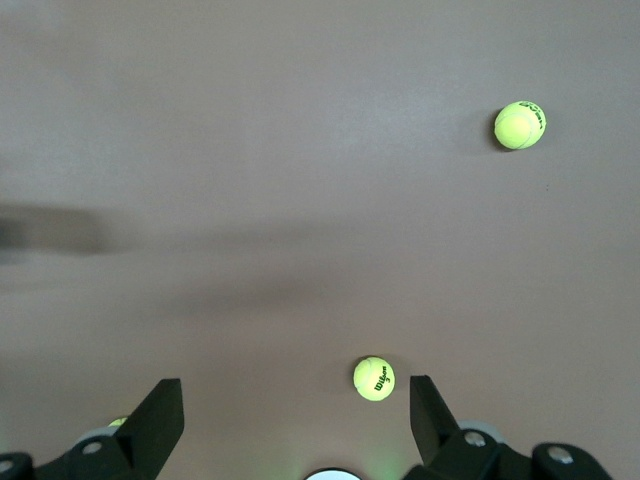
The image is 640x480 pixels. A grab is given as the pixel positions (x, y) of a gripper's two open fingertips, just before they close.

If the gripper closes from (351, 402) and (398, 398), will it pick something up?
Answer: No

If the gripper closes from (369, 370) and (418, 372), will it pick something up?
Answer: No

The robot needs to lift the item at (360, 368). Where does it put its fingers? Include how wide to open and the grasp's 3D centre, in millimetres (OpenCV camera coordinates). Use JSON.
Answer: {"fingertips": [[348, 379], [399, 372]], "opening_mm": 86, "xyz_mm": [86, 226, 649]}

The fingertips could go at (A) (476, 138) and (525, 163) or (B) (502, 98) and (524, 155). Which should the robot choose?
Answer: B

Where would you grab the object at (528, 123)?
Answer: [[513, 95], [519, 155]]

